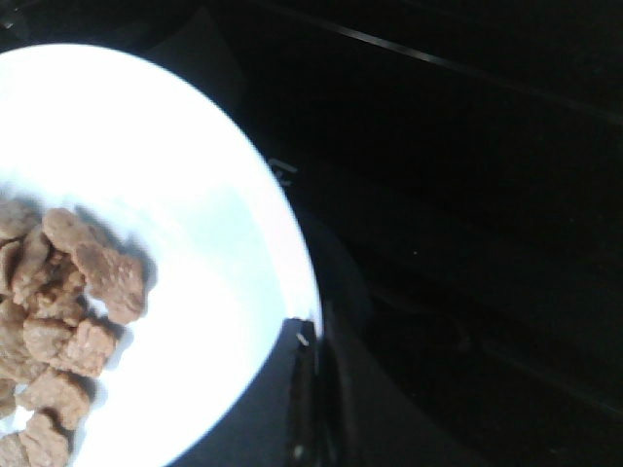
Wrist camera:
real distance the surface at [70, 249] to the surface at [338, 449]: 0.108 m.
distance camera to the surface at [341, 277]: 0.184 m.
the surface at [70, 249] camera range: 0.148 m.
the surface at [341, 277] / the surface at [531, 351] distance: 0.070 m.
shallower of the surface at [338, 449] and the surface at [531, 351]: The surface at [338, 449].
